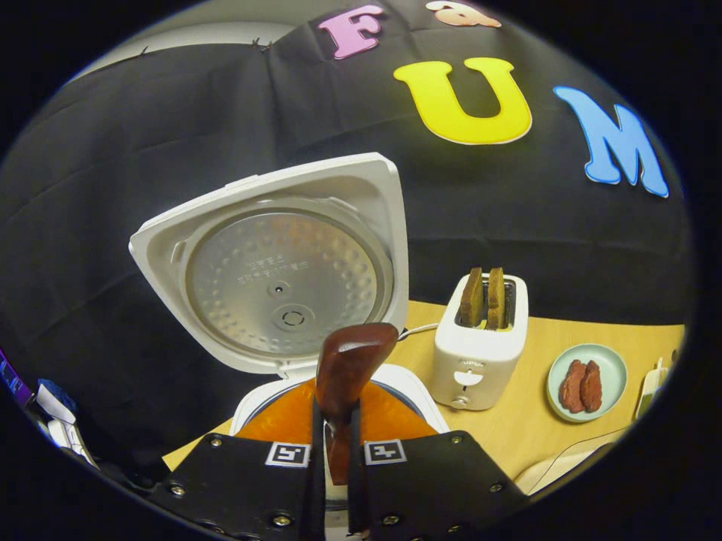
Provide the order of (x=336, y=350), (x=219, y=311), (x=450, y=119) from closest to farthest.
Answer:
(x=336, y=350) → (x=219, y=311) → (x=450, y=119)

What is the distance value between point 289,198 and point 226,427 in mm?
460

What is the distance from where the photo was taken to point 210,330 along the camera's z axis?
190 mm

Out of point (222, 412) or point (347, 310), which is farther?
point (222, 412)

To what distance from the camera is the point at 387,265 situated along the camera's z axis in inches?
7.79

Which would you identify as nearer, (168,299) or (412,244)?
(168,299)

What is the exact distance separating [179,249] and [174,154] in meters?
0.916

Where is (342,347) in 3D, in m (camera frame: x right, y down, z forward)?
(-0.006, 0.031, 0.082)

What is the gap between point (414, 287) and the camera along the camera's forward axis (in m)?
0.767

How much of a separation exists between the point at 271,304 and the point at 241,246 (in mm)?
63

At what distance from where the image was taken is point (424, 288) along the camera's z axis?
74.8cm

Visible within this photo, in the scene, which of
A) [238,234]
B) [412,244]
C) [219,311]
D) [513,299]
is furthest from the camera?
[412,244]

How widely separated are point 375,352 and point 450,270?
644 millimetres

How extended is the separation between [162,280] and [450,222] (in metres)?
0.638

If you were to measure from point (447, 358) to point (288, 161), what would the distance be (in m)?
0.942

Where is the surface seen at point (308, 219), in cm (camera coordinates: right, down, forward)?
(-3.6, -4.1, 16.4)

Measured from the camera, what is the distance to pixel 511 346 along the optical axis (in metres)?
0.233

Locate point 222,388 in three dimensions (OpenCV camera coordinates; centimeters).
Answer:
(-56.8, 57.0, 77.9)

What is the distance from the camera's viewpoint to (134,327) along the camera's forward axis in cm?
54.5

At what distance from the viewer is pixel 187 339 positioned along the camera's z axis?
717 mm

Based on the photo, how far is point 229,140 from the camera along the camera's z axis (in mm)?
744

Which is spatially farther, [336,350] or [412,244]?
[412,244]

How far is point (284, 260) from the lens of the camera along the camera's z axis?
176 mm
